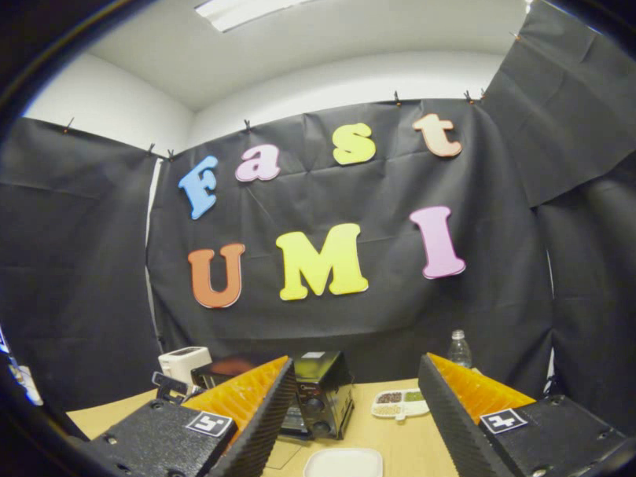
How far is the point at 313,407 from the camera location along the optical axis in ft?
1.243

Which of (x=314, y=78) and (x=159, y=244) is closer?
(x=159, y=244)

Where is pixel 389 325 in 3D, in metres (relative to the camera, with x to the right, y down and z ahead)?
(0.251, 0.353, 0.824)

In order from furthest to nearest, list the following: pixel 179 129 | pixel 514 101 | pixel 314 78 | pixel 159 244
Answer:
1. pixel 179 129
2. pixel 314 78
3. pixel 159 244
4. pixel 514 101

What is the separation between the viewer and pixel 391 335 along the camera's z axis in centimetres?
81.3

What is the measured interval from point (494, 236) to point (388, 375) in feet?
2.386

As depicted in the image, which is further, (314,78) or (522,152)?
(314,78)

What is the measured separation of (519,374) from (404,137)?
1.278 m

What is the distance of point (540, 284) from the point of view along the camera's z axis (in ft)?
2.148

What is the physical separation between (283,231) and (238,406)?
99.1 cm

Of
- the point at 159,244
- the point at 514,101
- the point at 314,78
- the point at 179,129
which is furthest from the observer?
the point at 179,129

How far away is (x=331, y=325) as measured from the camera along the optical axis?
2.907 ft

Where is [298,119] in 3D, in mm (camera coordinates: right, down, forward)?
(-124, -720, 1194)

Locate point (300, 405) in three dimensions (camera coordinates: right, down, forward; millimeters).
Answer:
(-48, 368, 390)

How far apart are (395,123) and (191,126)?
6.520ft

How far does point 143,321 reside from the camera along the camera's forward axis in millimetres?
998

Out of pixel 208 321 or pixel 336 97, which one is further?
pixel 336 97

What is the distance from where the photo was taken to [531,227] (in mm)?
720

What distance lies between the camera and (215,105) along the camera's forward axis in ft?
6.566

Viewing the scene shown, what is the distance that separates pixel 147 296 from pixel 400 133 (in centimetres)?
157.1

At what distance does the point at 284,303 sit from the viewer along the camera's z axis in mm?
961

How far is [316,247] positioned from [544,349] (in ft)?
3.519

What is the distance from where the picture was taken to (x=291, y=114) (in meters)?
1.257
